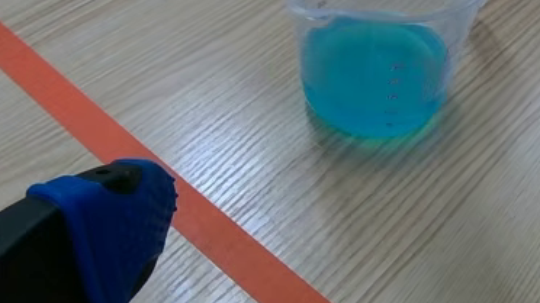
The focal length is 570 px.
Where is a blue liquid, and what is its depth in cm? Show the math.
Position in the image: (372, 74)
Edges: (300, 71), (443, 85)
Size in the image = √((443 − 300)² + (85 − 71)²) = 144 px
True size ≈ 6.9 cm
Distance from the camera = focal length × true size ÷ size in the image = 570 × 6.9 ÷ 144 = 27.3 cm
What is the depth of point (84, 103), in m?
0.298
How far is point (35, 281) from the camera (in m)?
0.083
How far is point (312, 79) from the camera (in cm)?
27.0
